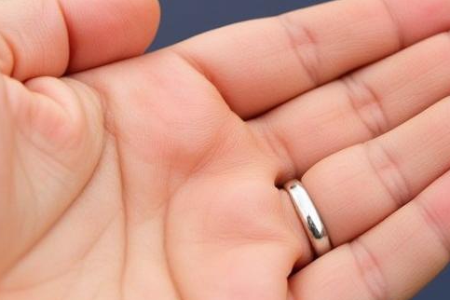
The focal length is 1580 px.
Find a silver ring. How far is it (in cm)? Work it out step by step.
Pixel: (308, 217)
Opposite edges: (292, 180), (326, 252)
Size in the image = sqrt((326 - 292)^2 + (252 - 180)^2) = 80 px
Physical size: about 2.0 cm
Depth = focal length * physical size / size in the image = 1580 * 2.0 / 80 = 39.5 cm
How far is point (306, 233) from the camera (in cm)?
39.3
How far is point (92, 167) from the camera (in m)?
0.390
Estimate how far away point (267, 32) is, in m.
0.420
